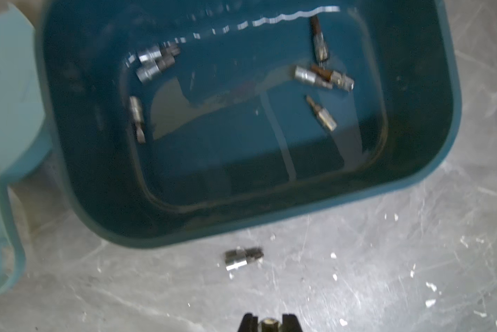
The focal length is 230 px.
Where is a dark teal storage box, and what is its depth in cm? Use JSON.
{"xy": [239, 162], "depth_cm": 20.5}
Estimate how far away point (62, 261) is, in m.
0.20
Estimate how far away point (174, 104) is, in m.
0.20
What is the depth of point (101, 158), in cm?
16.8
